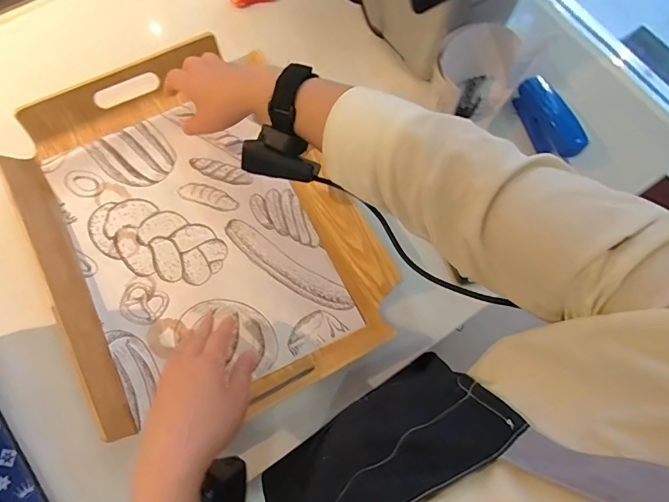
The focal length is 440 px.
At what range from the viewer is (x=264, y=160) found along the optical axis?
404 mm

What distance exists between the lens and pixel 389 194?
0.353m

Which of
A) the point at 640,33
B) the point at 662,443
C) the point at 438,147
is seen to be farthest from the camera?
the point at 640,33

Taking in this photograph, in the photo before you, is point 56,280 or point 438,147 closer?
point 438,147

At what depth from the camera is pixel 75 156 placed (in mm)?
508

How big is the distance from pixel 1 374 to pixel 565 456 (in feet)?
1.690

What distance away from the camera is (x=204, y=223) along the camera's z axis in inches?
19.91

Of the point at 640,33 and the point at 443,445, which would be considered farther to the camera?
the point at 640,33

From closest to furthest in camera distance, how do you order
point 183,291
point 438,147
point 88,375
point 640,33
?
1. point 438,147
2. point 88,375
3. point 183,291
4. point 640,33

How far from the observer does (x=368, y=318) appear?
1.578ft

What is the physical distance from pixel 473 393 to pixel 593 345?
8.1 cm

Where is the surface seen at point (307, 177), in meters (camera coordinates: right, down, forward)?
(-0.026, -0.066, 0.401)

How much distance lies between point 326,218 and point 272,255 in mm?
77

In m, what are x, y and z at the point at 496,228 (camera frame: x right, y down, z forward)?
(0.102, -0.013, 0.286)

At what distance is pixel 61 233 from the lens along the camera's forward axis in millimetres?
483

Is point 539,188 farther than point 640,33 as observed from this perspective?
No

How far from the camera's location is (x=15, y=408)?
43.3 cm

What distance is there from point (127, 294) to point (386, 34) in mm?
468

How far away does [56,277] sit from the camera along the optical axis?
17.56 inches

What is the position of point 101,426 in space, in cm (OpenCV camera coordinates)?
(-21.9, 16.5, 39.0)

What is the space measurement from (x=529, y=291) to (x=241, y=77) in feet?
1.020

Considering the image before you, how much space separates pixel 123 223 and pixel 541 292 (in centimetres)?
43.8

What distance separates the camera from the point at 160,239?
1.624 feet
